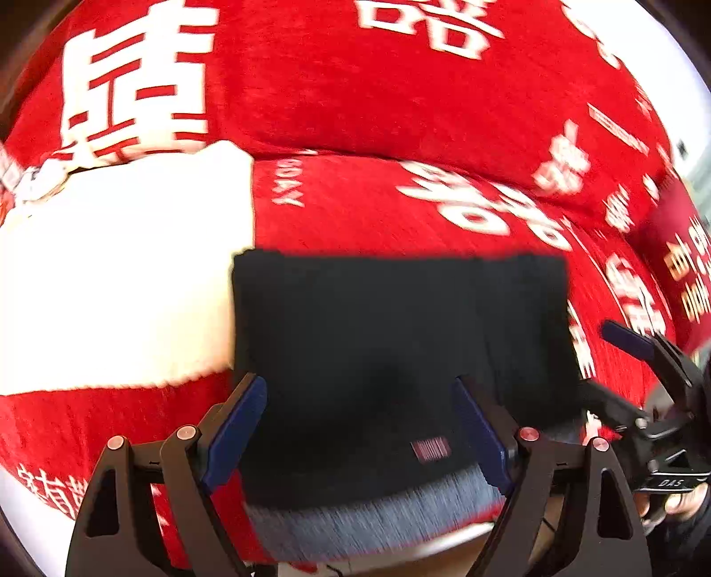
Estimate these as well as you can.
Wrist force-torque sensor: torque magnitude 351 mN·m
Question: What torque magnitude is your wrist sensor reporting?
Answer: 351 mN·m

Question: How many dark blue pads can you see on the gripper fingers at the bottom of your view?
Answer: There are two dark blue pads.

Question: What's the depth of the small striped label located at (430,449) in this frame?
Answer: 5.6 inches

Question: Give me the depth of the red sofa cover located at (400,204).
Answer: 13.5 inches

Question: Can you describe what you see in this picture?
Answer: A black piece of fabric with a grey lower edge and a white cloth lie on red fabric printed with white characters, with dark gripper fingers reaching in from the bottom and right.

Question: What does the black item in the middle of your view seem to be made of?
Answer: Soft fabric

